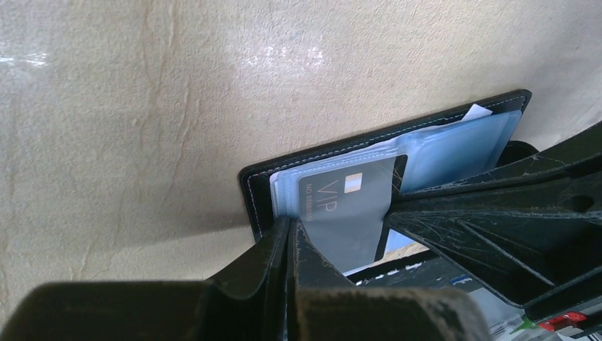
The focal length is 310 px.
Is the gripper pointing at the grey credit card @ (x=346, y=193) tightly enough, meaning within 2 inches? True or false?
True.

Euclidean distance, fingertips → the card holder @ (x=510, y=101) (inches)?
5.1 inches.

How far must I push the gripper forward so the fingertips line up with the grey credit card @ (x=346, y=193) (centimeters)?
1.2 centimeters.

